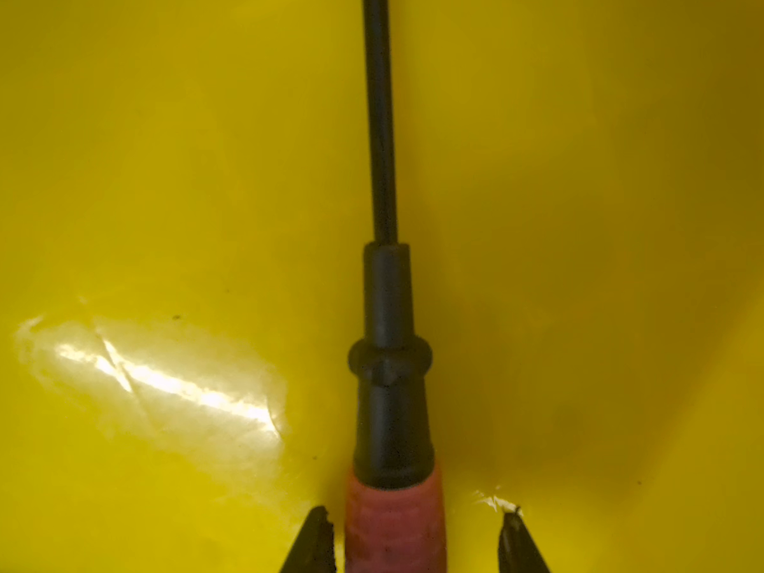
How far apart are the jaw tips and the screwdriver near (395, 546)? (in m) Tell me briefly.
Close to 0.016 m.
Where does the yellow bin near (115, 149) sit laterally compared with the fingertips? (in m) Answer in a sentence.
It comes to 0.057 m left.
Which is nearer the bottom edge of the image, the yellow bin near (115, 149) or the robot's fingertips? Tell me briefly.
The robot's fingertips are nearer the bottom of the image than the yellow bin near (115, 149).
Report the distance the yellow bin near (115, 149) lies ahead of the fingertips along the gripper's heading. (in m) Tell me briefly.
Something like 0.018 m.
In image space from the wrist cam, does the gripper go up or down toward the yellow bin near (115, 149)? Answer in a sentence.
Nudge it up.
